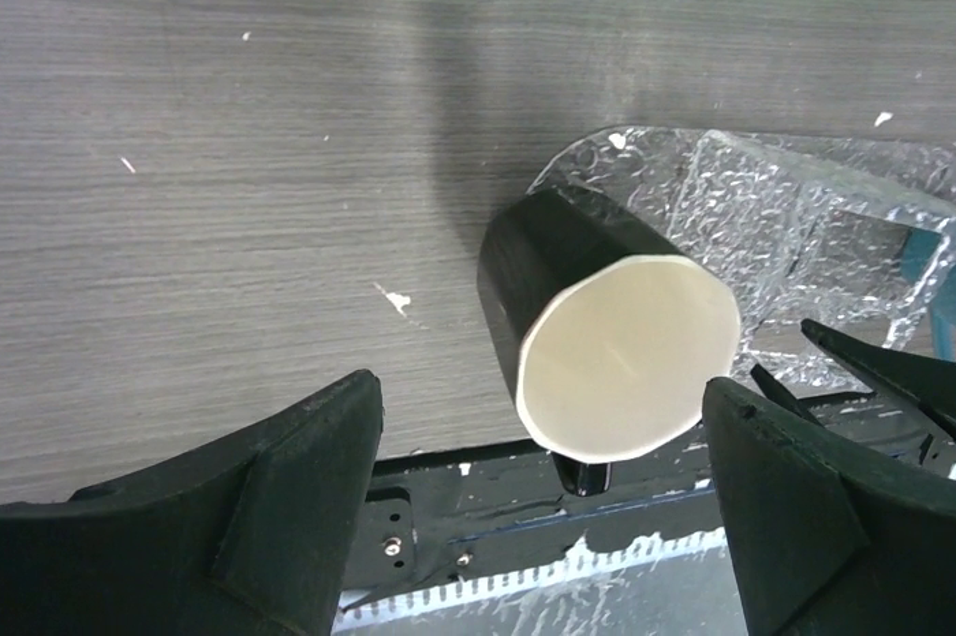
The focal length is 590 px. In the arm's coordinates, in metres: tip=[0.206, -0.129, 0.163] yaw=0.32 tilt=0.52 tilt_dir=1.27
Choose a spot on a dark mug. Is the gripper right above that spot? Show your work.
Dark mug: pixel (577, 302)
Where the gripper would land: (442, 215)
Gap right in the picture ≈ 0.024 m
Gap up in the picture ≈ 0.003 m
Picture right, in the arm's axes = (cos(yaw), sin(yaw)) = (cos(0.32), sin(0.32)) = (0.949, 0.315)
Picture up, in the arm's axes = (-sin(yaw), cos(yaw)) = (-0.315, 0.949)
Move = gap right × picture right + gap up × picture up = 0.024 × (0.949, 0.315) + 0.003 × (-0.315, 0.949) = (0.022, 0.010) m
Goal = tip + move = (0.206, -0.129) + (0.022, 0.010) = (0.228, -0.119) m
Length of the move = √(0.022² + 0.010²) = 0.024 m
Lined up (within 0.02 m)? 0.024 ≥ 0.02, so no
